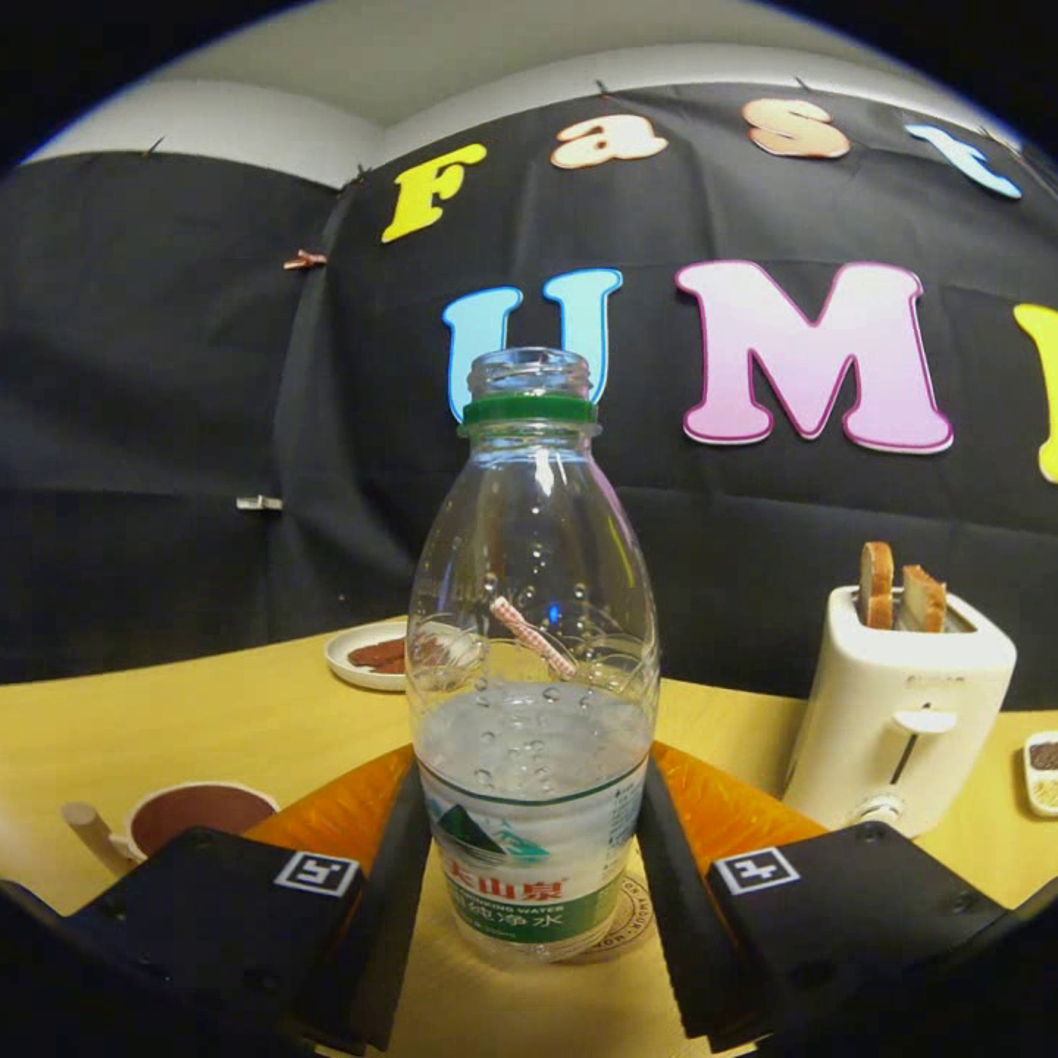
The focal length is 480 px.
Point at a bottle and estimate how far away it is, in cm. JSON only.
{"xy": [529, 681], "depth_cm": 9.4}
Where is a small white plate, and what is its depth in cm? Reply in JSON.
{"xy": [385, 681], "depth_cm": 49.6}
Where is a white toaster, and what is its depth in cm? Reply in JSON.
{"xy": [908, 685], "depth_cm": 18.1}
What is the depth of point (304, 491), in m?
0.991
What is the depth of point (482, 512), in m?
0.100
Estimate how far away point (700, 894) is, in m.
0.063
